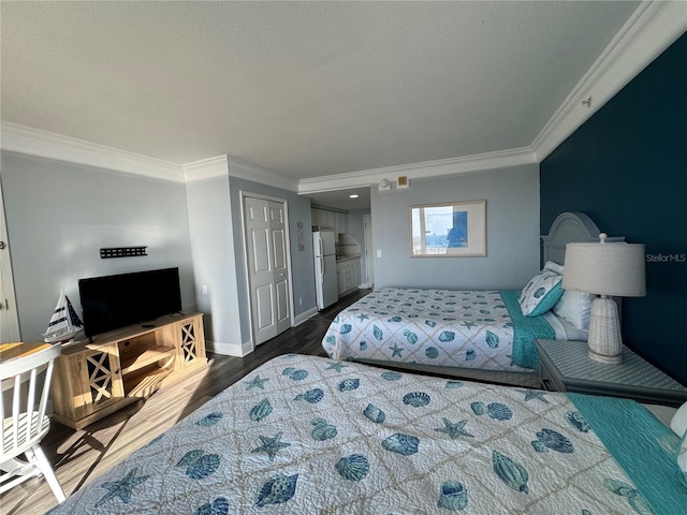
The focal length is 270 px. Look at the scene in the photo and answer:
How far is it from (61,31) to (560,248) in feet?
12.7

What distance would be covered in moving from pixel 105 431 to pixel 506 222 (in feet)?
15.1

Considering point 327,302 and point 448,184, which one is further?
point 327,302

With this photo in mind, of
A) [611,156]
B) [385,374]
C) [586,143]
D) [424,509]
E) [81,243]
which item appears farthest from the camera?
[81,243]

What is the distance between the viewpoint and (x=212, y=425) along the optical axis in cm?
105

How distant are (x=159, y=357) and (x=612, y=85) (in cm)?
418

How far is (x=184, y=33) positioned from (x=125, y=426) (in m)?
2.72

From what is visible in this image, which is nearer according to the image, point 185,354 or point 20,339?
point 20,339

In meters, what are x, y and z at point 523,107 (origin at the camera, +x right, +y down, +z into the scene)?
(1.52, -1.26, 2.24)

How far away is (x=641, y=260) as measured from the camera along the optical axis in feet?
4.24

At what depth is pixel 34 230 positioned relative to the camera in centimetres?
221

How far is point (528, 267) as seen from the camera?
347 centimetres

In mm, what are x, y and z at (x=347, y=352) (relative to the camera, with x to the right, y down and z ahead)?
(35, 874, 2443)

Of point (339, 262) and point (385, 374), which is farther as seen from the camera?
point (339, 262)

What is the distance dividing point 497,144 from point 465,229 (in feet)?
3.62

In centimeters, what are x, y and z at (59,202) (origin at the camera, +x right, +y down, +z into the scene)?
(-252, -49, 236)

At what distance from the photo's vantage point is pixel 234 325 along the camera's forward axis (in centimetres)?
331

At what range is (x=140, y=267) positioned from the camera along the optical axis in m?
2.96

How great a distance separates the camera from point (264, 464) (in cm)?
85

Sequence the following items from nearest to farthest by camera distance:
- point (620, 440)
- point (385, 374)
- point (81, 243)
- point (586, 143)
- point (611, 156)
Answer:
point (620, 440) < point (385, 374) < point (611, 156) < point (586, 143) < point (81, 243)

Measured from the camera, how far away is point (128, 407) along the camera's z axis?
7.68ft

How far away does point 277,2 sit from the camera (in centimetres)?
117

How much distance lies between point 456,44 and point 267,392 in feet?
6.83
